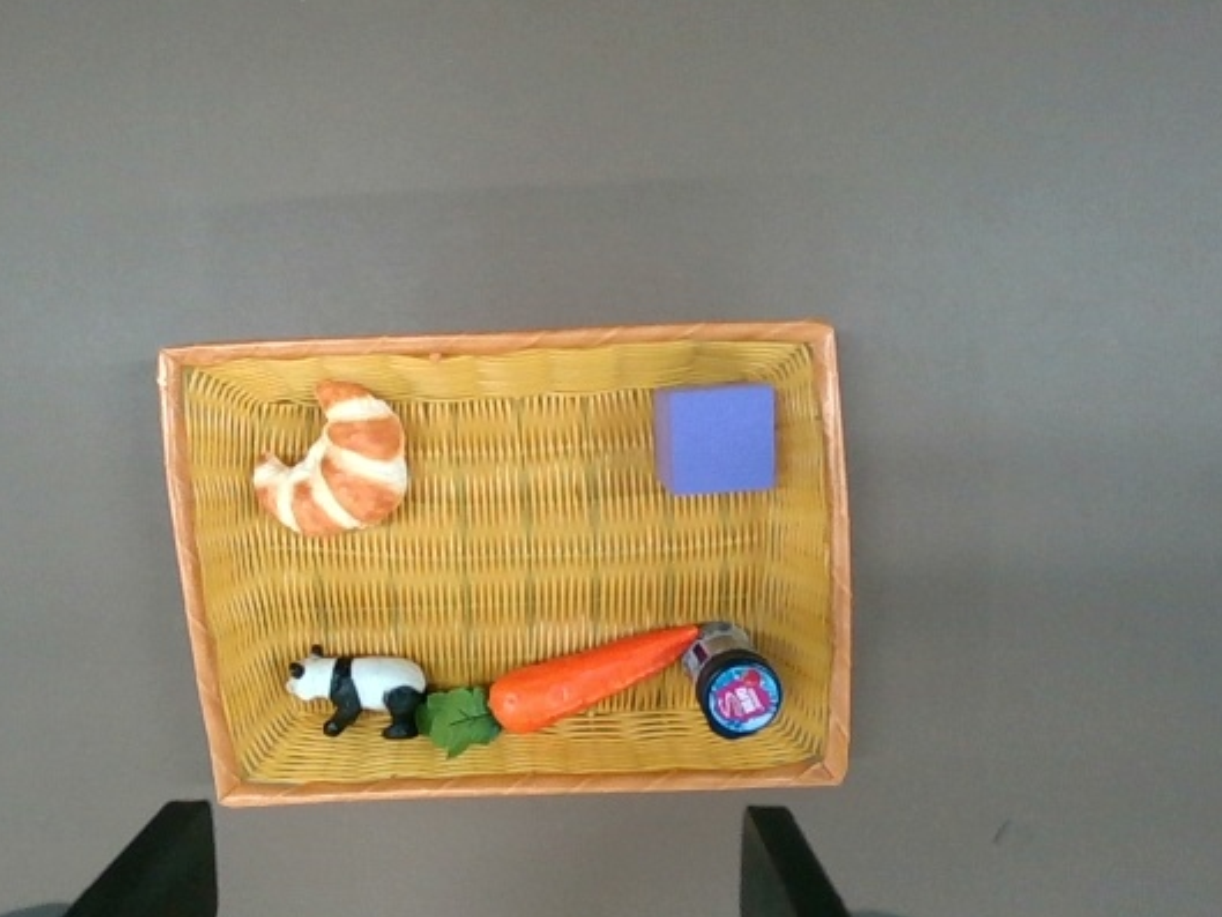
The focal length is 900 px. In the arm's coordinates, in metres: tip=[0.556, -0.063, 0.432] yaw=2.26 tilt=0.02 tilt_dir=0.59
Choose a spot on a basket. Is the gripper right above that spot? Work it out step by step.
Basket: pixel (539, 543)
Going straight down, the gripper lands at: (520, 541)
Offset right in the image: about 0.013 m
Offset up in the image: about -0.002 m
Image right, in the arm's axes = (cos(yaw), sin(yaw)) = (cos(2.26), sin(2.26)) = (-0.636, 0.772)
Image up, in the arm's axes = (-sin(yaw), cos(yaw)) = (-0.772, -0.636)
Move = offset right * image right + offset up * image up = 0.013 * (-0.636, 0.772) + (-0.002) * (-0.772, -0.636) = (-0.007, 0.011) m
Goal = tip + move = (0.556, -0.063) + (-0.007, 0.011) = (0.549, -0.052) m
Length of the move = sqrt((-0.007)^2 + 0.011^2) = 0.013 m
Lined up (within 0.02 m)? 0.013 < 0.02, so yes
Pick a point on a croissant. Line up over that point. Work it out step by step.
Croissant: pixel (349, 481)
Going straight down, the gripper lands at: (520, 541)
Offset right in the image: about -0.101 m
Offset up in the image: about 0.046 m
Image right, in the arm's axes = (cos(yaw), sin(yaw)) = (cos(2.26), sin(2.26)) = (-0.636, 0.772)
Image up, in the arm's axes = (-sin(yaw), cos(yaw)) = (-0.772, -0.636)
Move = offset right * image right + offset up * image up = -0.101 * (-0.636, 0.772) + 0.046 * (-0.772, -0.636) = (0.029, -0.107) m
Goal = tip + move = (0.556, -0.063) + (0.029, -0.107) = (0.585, -0.170) m
Length of the move = sqrt(0.029^2 + (-0.107)^2) = 0.111 m
Lined up already (within 0.02 m)? 0.111 >= 0.02, so no
